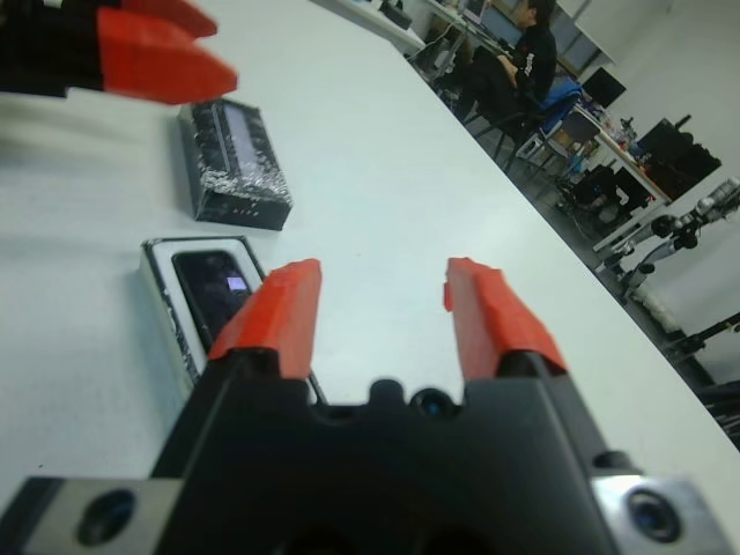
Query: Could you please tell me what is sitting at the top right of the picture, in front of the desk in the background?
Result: A person in dark clothes
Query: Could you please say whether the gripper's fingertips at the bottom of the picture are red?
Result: Yes, they are
Query: How far off is the seated person at (517, 60) from whoever took this picture? In metres, please.
Result: 2.55 metres
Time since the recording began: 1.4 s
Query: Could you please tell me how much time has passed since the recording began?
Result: 1.4 s
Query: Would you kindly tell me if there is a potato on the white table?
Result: No
Query: Who's closer to the camera, the point at (287, 112) or the point at (501, 76)?
Result: the point at (287, 112)
Query: How far back from the lens is the point at (133, 316)? In metres, please.
Result: 0.16 metres
